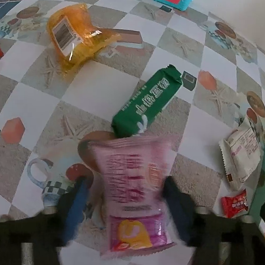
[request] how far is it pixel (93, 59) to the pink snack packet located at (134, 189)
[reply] around 15.2 centimetres
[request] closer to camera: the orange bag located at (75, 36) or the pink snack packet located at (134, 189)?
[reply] the pink snack packet
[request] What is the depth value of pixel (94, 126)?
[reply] around 15.4 centimetres
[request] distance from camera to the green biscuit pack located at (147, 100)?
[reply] around 12.5 centimetres
